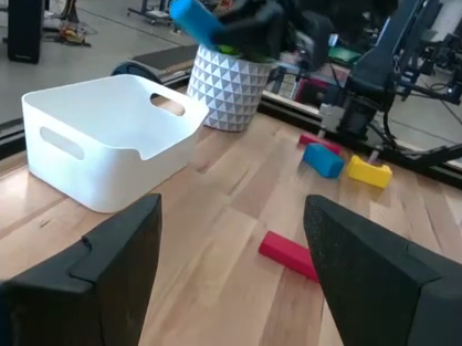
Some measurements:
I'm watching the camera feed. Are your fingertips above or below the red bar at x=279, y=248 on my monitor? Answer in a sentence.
In the 2D image, the fingertips are above the red bar at x=279, y=248.
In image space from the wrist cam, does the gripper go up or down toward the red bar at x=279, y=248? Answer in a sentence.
In the wrist camera image, pointing straight at the red bar at x=279, y=248 requires the gripper to move down.
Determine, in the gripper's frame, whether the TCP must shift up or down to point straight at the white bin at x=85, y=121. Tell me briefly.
Shift down.
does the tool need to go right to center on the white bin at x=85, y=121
nope
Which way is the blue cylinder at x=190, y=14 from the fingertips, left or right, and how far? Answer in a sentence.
Measured sideways from the fingers, the position of the blue cylinder at x=190, y=14 is 2.8 cm to the left.
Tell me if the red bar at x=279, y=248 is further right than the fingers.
yep
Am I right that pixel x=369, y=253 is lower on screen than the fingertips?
Yep.
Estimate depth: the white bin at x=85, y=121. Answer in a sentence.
From where the picture was taken, the white bin at x=85, y=121 is about 44.9 cm away.
